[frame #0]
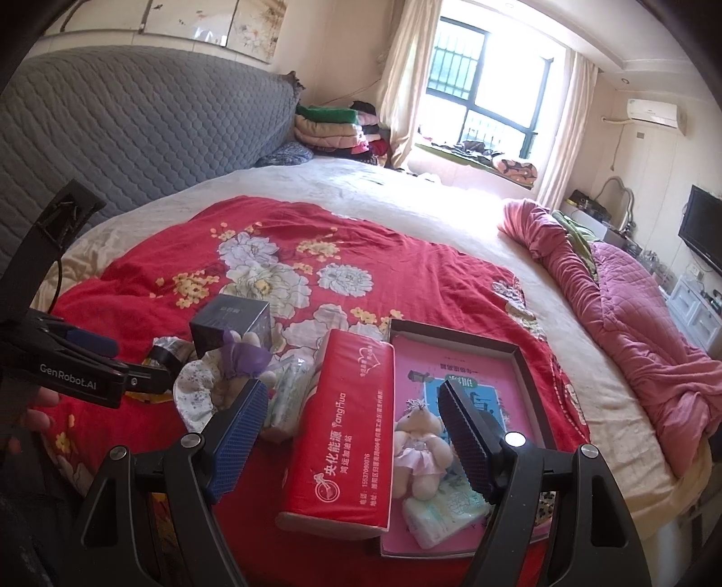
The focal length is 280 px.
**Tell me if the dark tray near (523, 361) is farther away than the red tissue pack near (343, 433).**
Yes.

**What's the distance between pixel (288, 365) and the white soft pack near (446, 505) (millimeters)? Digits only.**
199

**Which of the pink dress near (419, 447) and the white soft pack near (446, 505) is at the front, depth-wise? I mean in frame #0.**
white soft pack

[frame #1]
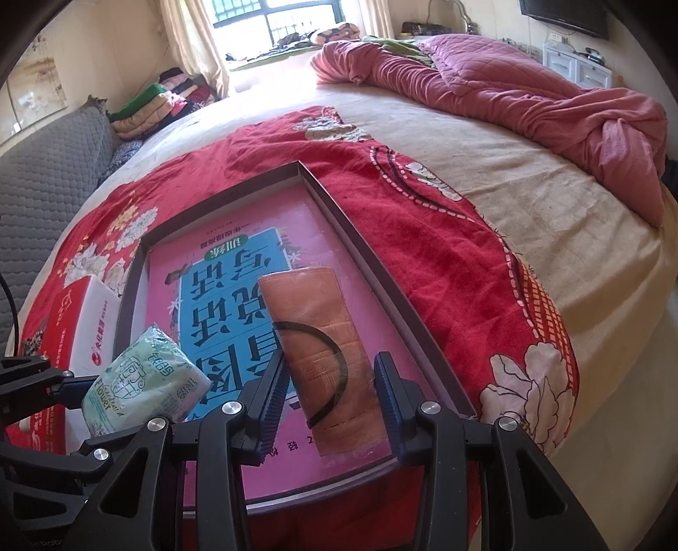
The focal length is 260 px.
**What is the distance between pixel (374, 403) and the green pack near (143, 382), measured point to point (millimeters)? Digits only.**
114

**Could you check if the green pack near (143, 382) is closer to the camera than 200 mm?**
Yes.

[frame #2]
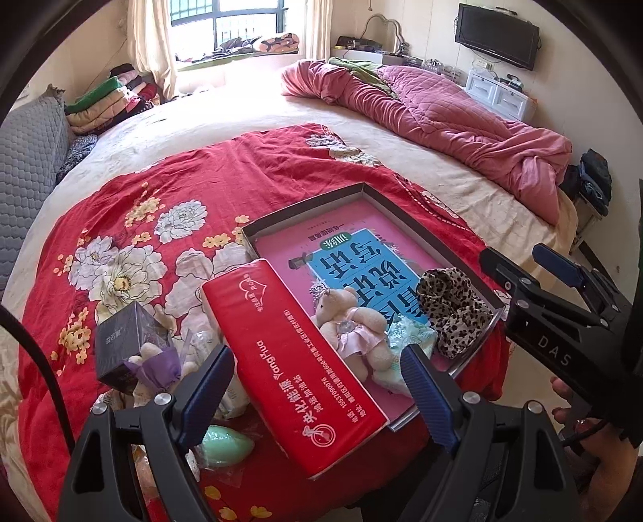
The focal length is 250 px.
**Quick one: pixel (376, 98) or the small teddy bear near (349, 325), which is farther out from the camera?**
pixel (376, 98)

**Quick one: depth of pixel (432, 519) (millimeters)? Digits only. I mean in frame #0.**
179

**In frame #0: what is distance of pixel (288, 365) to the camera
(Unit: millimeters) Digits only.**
260

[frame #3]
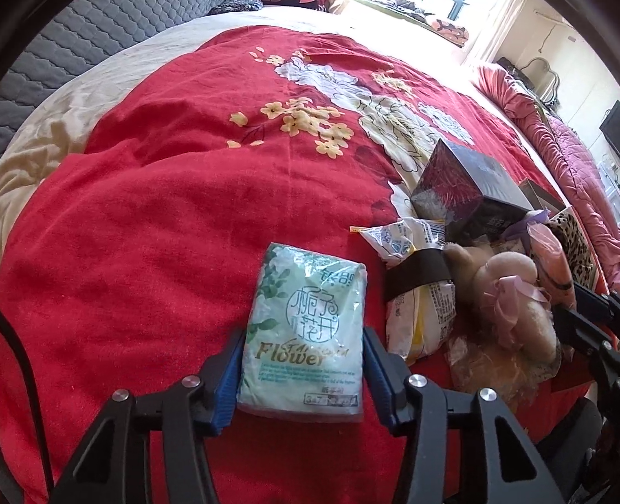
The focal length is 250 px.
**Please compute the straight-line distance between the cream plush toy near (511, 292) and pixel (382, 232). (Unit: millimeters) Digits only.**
85

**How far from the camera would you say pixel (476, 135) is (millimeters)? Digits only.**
355

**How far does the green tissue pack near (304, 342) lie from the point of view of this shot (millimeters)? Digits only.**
91

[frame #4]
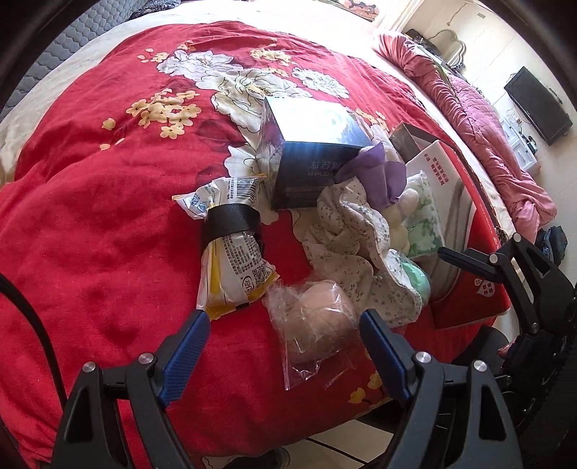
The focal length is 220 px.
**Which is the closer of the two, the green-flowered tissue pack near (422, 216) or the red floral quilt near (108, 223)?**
red floral quilt

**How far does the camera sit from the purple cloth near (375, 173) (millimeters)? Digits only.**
139

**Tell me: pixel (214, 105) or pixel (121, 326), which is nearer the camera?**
pixel (121, 326)

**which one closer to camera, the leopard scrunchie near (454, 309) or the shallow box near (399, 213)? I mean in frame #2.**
leopard scrunchie

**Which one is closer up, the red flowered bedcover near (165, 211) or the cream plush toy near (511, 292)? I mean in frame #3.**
cream plush toy

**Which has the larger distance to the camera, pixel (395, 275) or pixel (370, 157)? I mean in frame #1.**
pixel (370, 157)

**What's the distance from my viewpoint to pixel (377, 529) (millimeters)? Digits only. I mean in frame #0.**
138

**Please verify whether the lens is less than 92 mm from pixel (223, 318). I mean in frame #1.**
No.

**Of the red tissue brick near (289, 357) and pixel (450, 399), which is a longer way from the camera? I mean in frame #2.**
red tissue brick near (289, 357)

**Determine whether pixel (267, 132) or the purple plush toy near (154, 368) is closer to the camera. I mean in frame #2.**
purple plush toy near (154, 368)

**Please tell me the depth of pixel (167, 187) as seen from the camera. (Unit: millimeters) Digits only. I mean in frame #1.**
439

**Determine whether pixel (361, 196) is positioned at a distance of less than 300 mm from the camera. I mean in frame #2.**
No.

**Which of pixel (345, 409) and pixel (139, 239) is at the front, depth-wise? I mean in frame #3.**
pixel (345, 409)

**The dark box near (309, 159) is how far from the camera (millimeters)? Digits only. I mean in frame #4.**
142

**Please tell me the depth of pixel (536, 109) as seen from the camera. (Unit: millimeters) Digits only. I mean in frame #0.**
2348

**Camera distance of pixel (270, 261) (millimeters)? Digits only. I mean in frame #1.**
226

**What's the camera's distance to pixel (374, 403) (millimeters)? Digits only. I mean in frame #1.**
112

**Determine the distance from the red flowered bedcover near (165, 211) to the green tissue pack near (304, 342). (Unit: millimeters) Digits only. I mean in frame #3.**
107

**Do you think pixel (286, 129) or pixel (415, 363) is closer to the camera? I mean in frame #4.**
pixel (415, 363)

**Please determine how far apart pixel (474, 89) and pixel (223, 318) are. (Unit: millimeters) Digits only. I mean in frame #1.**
593

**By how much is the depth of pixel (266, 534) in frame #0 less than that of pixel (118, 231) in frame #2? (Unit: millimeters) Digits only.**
193

